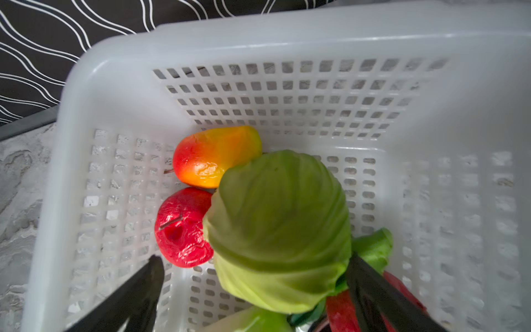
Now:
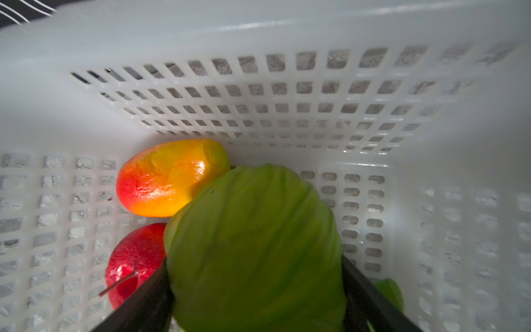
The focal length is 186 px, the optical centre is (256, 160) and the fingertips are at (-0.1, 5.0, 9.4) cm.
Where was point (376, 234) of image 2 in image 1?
[369, 203]
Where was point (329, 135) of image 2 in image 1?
[334, 122]
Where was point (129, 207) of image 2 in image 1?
[180, 177]
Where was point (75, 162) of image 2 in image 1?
[135, 141]
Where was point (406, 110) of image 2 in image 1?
[389, 101]
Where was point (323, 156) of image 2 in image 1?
[328, 142]
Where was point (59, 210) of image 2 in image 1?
[124, 177]
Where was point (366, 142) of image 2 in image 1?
[362, 128]
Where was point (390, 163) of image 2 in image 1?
[380, 146]
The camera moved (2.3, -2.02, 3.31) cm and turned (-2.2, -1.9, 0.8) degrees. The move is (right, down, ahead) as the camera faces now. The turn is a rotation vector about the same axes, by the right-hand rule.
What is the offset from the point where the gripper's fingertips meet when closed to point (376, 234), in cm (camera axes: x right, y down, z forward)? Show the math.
Match in image 1: (369, 203)
Lens distortion: small
With the camera's turn undone = (369, 203) rotated by (2.2, 1.9, -0.8) degrees = (377, 195)
Shift in y = 195 - 234 = -39 px
Pixels from centre = 195 - 160 = 35 px
Depth = (focal length * move down - pixels from centre * move ahead) / shift = (186 * (-2.02) - 35 * 3.31) / (-39) = (-375.72 - 115.85) / (-39) = -491.57 / (-39) = 12.6 cm
Right of the camera: about 8.2 cm
Down from the camera: about 4.7 cm
Offset = (right, down, depth) - fingertips = (8.2, 4.7, 12.6) - (-0.1, 5.0, 9.4) = (8.3, -0.3, 3.2) cm
Between the fingers? no
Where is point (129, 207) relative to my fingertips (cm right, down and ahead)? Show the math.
Match in image 1: (180, 177)
Lens distortion: small
With the camera's turn undone = (180, 177) rotated by (2.2, 1.9, -0.8) degrees = (187, 171)
Shift in x = 187 - 129 = 58 px
Pixels from centre = 187 - 256 = -69 px
Depth = (focal length * move right - pixels from centre * move ahead) / shift = (186 * 2.3 - (-69) * 3.31) / 58 = (427.8 - (-228.39)) / 58 = 656.19 / 58 = 11.3 cm
Right of the camera: about -7.7 cm
Down from the camera: about 2.7 cm
Offset = (right, down, depth) - fingertips = (-7.7, 2.7, 11.3) - (-0.1, 5.0, 9.4) = (-7.6, -2.3, 1.9) cm
Between the fingers? no
